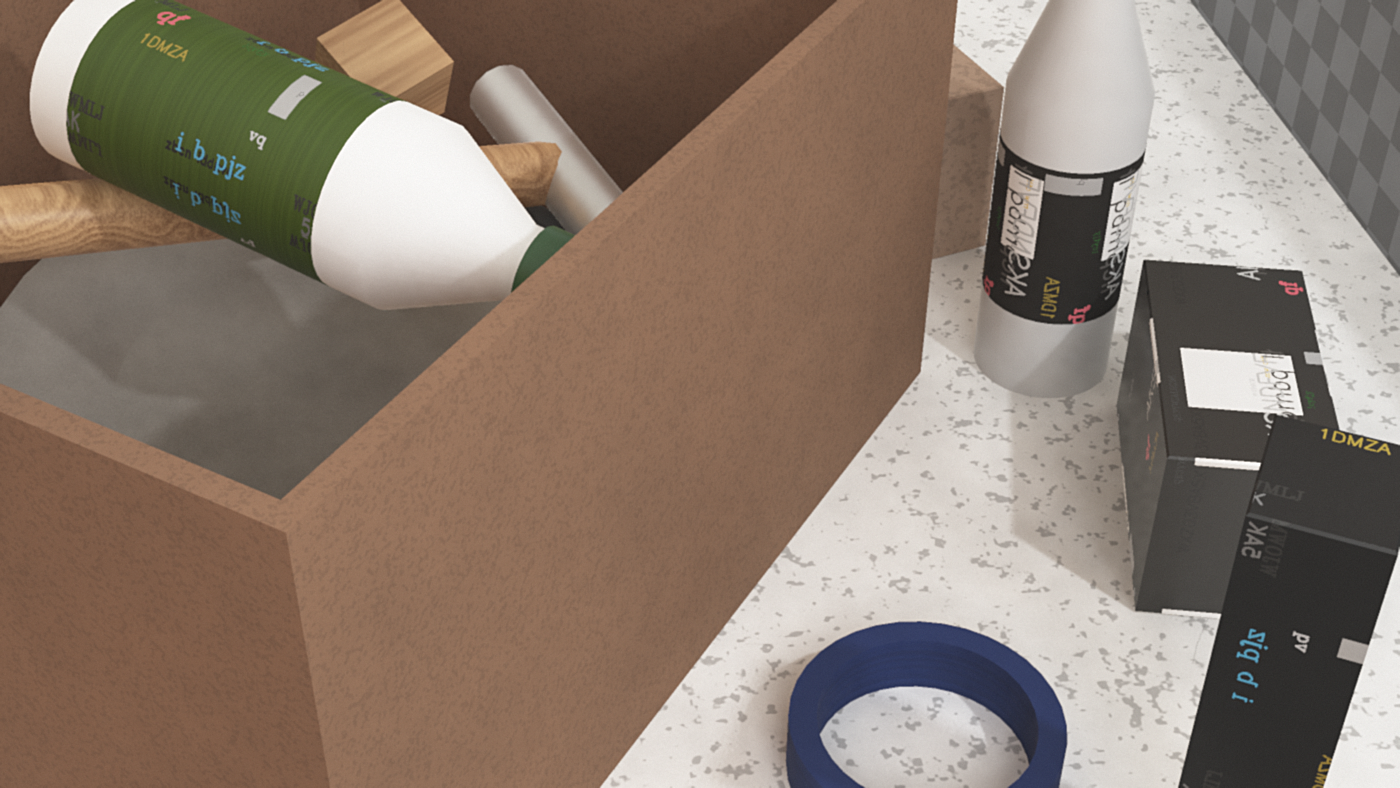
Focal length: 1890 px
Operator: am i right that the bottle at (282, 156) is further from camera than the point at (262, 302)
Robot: nope
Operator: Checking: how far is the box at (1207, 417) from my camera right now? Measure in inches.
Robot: It's roughly 27.4 inches from the lens.
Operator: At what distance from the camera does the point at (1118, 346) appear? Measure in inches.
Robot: Around 33.9 inches.
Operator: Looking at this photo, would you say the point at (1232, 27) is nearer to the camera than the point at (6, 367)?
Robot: nope
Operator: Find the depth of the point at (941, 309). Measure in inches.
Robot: Depth: 34.7 inches.
